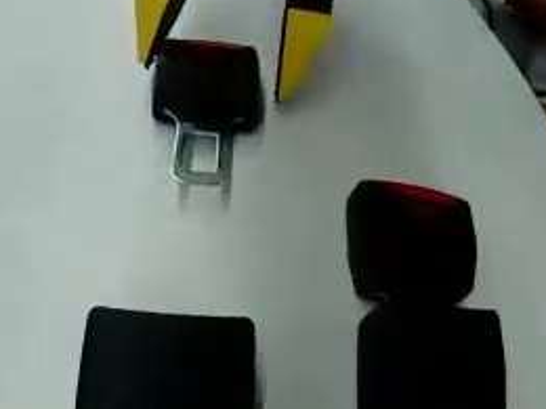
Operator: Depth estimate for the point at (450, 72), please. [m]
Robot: roughly 0.298m
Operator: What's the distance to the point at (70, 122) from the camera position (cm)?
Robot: roughly 19.8cm
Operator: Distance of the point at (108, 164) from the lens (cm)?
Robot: roughly 18.7cm
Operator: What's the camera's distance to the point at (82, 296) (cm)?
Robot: roughly 14.9cm
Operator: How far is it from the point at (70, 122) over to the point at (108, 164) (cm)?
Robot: roughly 3.5cm
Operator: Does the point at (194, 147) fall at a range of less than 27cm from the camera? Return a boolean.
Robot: true
